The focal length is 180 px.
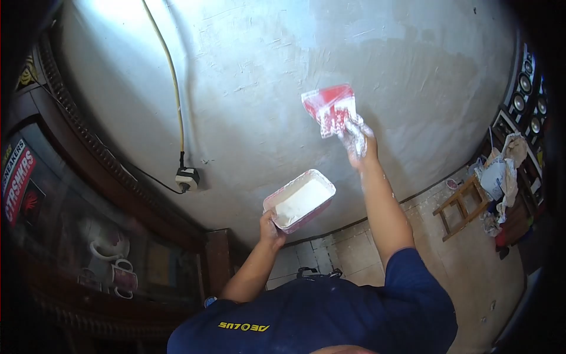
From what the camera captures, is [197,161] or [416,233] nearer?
[197,161]

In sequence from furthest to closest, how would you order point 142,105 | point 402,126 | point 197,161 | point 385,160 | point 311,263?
point 311,263, point 385,160, point 402,126, point 197,161, point 142,105

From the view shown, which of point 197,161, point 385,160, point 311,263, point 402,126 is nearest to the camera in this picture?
point 197,161

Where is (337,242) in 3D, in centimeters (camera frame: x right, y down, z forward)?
(49.8, 61.1, 143.6)

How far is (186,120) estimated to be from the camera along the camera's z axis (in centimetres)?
42.5

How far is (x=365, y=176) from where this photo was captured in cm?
36.9

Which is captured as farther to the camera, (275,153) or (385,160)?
(385,160)

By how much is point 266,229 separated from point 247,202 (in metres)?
0.357

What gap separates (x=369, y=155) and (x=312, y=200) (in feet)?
0.763

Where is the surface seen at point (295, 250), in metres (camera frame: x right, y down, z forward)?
(0.123, 0.659, 1.436)

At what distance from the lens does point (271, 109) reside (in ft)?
1.533

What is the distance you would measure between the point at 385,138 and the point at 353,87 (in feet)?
1.074

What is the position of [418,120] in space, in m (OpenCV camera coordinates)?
(0.654, -0.244, 0.652)

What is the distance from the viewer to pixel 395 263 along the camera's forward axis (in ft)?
0.918

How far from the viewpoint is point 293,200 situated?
55.5 centimetres

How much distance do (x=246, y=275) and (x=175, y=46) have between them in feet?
1.839

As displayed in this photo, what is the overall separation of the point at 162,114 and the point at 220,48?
0.226 metres

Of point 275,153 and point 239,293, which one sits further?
point 275,153

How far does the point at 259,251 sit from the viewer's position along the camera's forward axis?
0.424 m

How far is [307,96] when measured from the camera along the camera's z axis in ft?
1.275

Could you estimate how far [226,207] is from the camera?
786 mm

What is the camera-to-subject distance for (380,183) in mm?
347

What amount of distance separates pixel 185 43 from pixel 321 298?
2.291 feet
